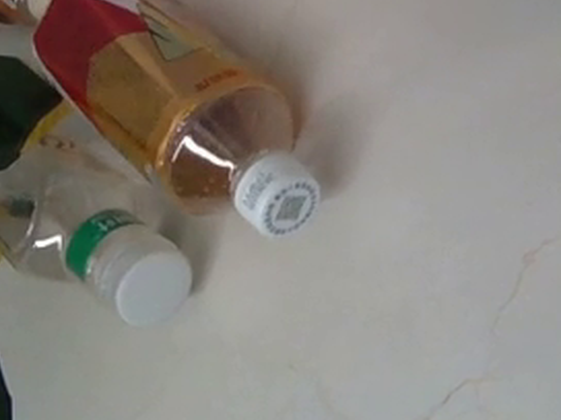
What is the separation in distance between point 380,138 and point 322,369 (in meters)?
0.097

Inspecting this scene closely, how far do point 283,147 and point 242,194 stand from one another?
1.70 inches

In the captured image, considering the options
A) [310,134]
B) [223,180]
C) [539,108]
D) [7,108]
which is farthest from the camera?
[7,108]

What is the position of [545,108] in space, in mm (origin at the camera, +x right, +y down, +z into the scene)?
(96, -36, 282)

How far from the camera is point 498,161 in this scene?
29.3cm

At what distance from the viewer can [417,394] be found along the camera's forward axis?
0.309 meters

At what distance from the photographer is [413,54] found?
328 millimetres

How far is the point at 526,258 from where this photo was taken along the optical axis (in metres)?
0.282

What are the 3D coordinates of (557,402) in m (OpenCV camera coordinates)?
(0.092, 0.064, 0.268)

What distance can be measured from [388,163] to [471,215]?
0.150 ft

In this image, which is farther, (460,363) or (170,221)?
(170,221)

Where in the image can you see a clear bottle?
[104,243]

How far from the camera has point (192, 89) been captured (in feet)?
1.095

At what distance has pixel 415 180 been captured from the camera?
32.0 cm

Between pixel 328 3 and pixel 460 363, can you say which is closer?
pixel 460 363

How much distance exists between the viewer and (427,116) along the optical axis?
1.047 ft

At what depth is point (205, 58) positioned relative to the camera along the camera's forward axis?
1.126 ft

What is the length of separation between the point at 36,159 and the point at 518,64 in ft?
0.849
